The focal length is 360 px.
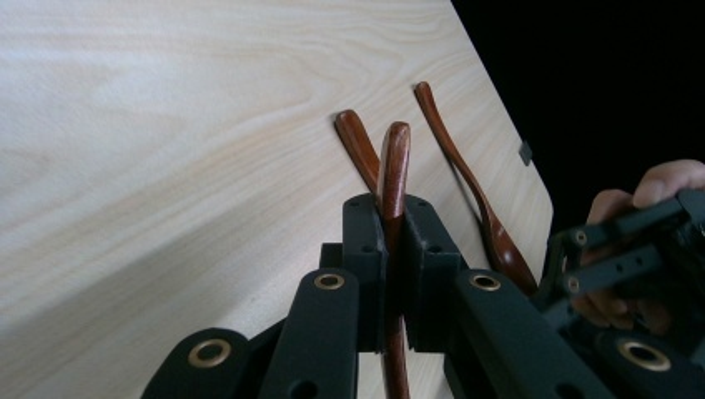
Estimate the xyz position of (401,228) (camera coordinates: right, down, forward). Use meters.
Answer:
(0.013, 0.007, 0.094)

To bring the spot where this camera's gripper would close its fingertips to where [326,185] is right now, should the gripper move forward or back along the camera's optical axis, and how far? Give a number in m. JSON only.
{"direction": "forward", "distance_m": 0.058}

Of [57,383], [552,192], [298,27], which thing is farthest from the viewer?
[552,192]

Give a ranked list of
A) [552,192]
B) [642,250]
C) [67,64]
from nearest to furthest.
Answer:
1. [67,64]
2. [642,250]
3. [552,192]

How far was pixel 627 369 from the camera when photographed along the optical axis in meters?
0.050

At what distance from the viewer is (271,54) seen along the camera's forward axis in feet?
0.571

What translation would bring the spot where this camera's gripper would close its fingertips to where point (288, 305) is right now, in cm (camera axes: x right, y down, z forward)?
(-3.4, 3.2, 2.1)

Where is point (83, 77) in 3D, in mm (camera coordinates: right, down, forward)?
(-82, -38, 110)

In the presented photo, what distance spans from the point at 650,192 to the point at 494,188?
0.511 feet

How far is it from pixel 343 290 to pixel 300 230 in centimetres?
8.4

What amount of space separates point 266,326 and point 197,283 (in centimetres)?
2.9

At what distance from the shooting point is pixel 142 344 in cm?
9.8

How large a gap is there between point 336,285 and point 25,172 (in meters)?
0.087

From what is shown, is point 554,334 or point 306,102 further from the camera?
point 306,102

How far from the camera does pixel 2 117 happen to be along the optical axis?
93 mm

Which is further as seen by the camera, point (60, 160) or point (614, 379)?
point (60, 160)

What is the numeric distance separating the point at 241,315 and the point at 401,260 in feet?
0.204

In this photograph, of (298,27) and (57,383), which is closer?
(57,383)

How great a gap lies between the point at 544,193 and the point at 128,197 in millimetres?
463

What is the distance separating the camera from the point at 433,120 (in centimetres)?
27.4

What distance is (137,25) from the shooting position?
12.8 centimetres

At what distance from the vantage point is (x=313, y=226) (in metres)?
0.157

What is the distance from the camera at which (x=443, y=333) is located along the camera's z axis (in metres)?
0.078

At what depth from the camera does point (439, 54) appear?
34.6cm

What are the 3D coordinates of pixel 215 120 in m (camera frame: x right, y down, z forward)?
(-0.053, -0.031, 0.139)

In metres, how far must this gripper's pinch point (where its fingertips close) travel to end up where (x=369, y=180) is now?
0.080

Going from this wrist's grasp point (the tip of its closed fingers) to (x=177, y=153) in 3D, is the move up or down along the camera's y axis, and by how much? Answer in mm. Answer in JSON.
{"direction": "up", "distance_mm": 23}
